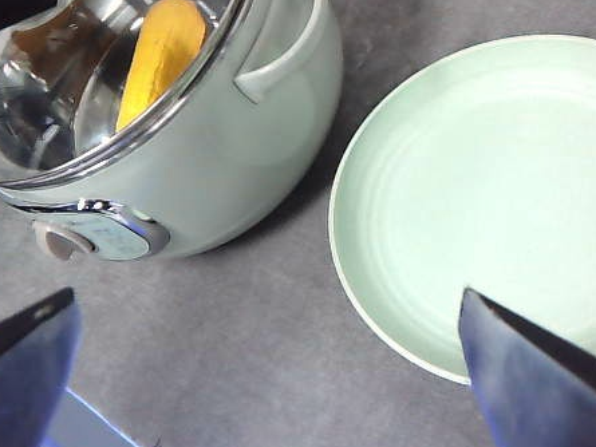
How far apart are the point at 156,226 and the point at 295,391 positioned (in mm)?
127

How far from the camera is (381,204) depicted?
1.236 feet

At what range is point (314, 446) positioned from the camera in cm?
34.7

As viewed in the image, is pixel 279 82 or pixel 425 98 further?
pixel 425 98

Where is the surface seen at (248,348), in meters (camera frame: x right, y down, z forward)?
(-0.032, 0.079, 0.388)

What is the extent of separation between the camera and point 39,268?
50.1 cm

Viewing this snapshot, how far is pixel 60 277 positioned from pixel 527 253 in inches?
13.81

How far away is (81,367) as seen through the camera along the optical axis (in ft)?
1.45

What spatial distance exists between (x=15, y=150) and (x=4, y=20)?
0.345 ft

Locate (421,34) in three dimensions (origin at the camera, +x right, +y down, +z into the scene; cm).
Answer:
(8.6, -13.2, 41.8)

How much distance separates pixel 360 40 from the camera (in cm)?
44.1

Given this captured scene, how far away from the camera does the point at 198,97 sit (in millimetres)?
303

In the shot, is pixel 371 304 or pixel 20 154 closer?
pixel 371 304

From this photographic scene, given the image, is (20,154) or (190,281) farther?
(190,281)

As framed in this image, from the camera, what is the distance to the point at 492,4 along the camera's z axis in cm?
40.2

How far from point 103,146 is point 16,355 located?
221 mm

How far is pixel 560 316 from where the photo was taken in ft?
1.02
